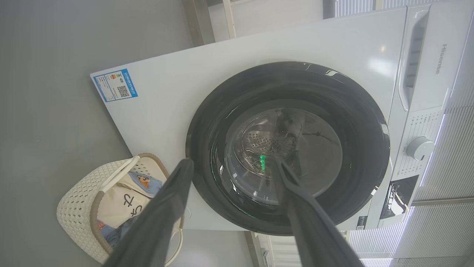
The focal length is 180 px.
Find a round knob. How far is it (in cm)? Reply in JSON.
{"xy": [418, 148], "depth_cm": 42.3}
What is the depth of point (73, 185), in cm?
40.9
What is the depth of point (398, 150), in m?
0.446
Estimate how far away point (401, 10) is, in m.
0.313
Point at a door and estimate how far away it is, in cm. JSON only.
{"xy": [289, 81], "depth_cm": 35.8}
